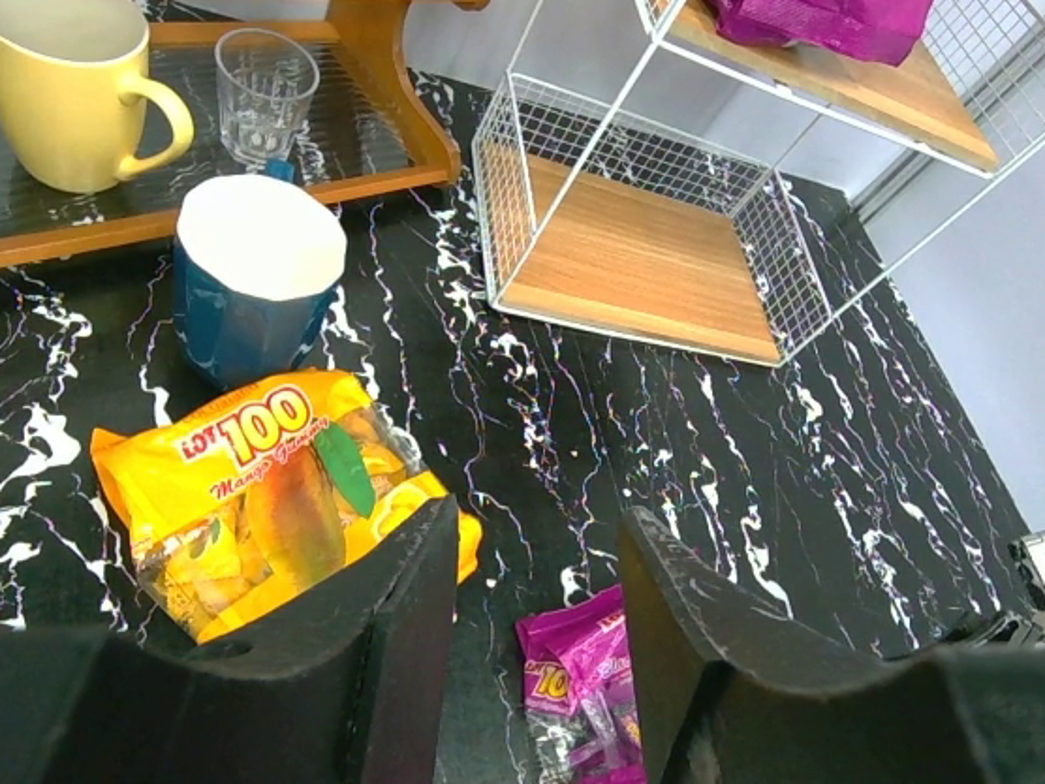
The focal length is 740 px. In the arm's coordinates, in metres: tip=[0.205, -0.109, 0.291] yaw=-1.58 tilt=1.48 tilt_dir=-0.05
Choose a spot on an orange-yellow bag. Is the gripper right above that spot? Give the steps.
Orange-yellow bag: pixel (247, 499)
Going straight down, the gripper lands at: (296, 749)
Error right in the image ≈ -0.053 m
Error up in the image ≈ 0.105 m
Image right, in the arm's axes = (cos(yaw), sin(yaw)) = (cos(-1.58), sin(-1.58)) = (-0.009, -1.000)
Image up, in the arm's axes = (-sin(yaw), cos(yaw)) = (1.000, -0.009)
Move = error right · image right + error up · image up = -0.053 · (-0.009, -1.000) + 0.105 · (1.000, -0.009) = (0.105, 0.052) m
Target = tip + move = (0.205, -0.109) + (0.105, 0.052) = (0.310, -0.057) m
Length of the move = √(0.105² + 0.052²) = 0.117 m
Lined up (within 0.02 m)? 0.117 ≥ 0.02, so no
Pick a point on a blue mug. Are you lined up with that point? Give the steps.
Blue mug: pixel (260, 249)
Going straight down, the gripper lands at: (296, 749)
Error right in the image ≈ -0.079 m
Error up in the image ≈ 0.209 m
Image right, in the arm's axes = (cos(yaw), sin(yaw)) = (cos(-1.58), sin(-1.58)) = (-0.009, -1.000)
Image up, in the arm's axes = (-sin(yaw), cos(yaw)) = (1.000, -0.009)
Move = error right · image right + error up · image up = -0.079 · (-0.009, -1.000) + 0.209 · (1.000, -0.009) = (0.210, 0.077) m
Target = tip + move = (0.205, -0.109) + (0.210, 0.077) = (0.415, -0.032) m
Length of the move = √(0.210² + 0.077²) = 0.224 m
Lined up (within 0.02 m)? 0.224 ≥ 0.02, so no
